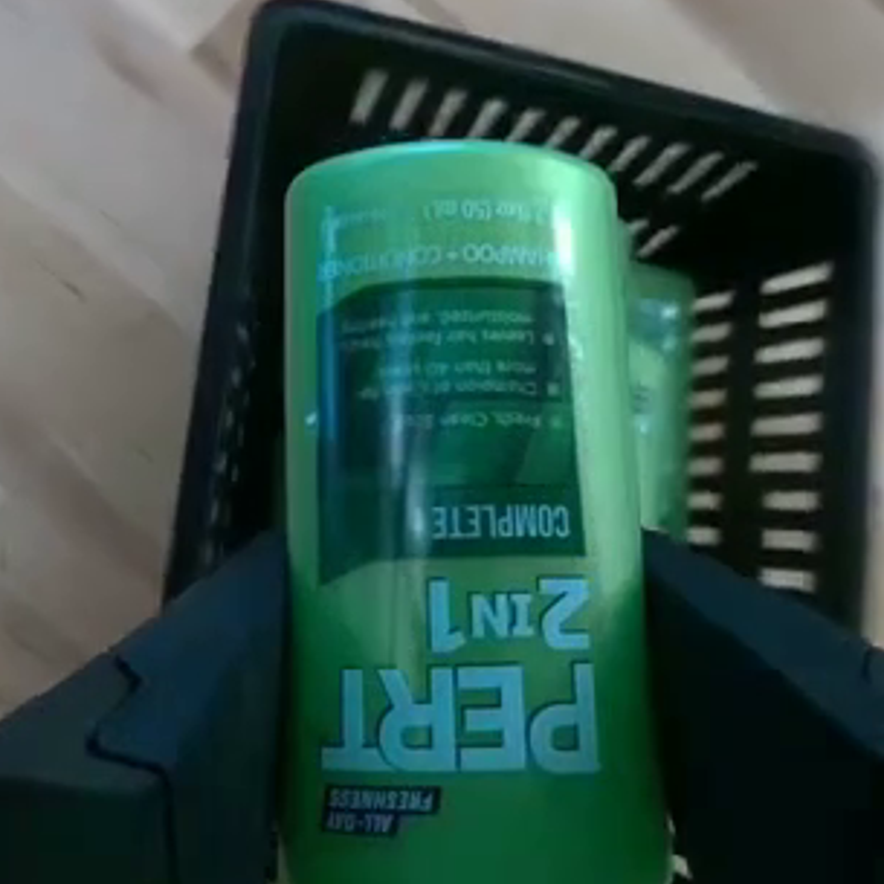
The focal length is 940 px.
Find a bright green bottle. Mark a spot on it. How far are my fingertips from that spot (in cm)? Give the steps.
Where the fingertips would meet: at (475, 564), depth: about 10.9 cm
Bright green bottle: at (447, 433), depth: about 9.0 cm
Forward = object depth - fingertip depth = 9.0 - 10.9 = -1.9 cm
Right of the fingertips: about -0.4 cm
Down from the fingertips: about -1.6 cm
Total distance = sqrt(forward^2 + right^2 + down^2) = sqrt((-1.9)^2 + (-0.4)^2 + (-1.6)^2) = 2.5 cm
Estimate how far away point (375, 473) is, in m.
0.091
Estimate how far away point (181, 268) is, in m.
0.186
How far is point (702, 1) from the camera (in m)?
0.226
